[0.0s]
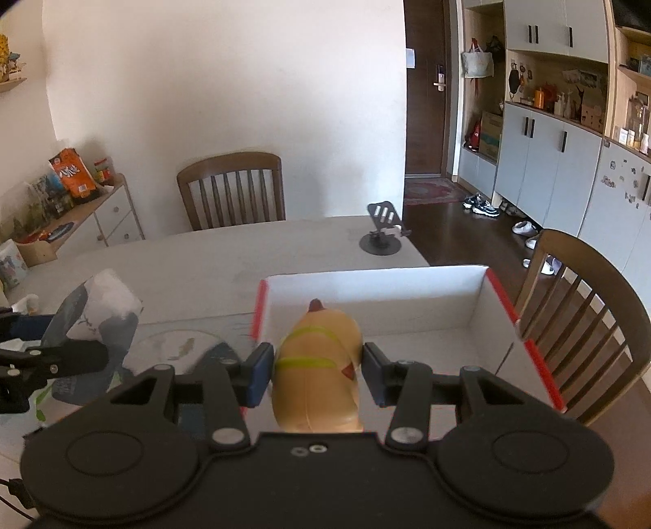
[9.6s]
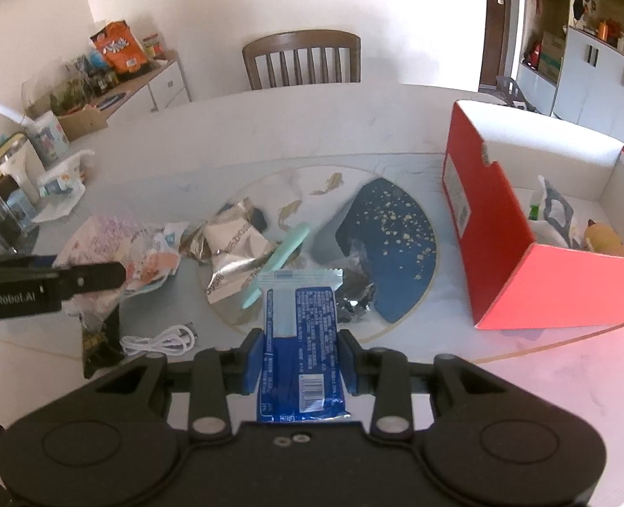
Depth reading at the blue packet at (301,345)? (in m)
0.140
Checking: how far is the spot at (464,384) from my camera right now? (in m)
0.075
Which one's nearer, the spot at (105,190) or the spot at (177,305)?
spot at (177,305)
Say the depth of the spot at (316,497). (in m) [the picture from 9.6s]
0.036
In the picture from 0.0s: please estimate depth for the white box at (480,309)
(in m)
0.360
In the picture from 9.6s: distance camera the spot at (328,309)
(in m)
0.156
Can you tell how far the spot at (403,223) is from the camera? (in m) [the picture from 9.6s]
0.322
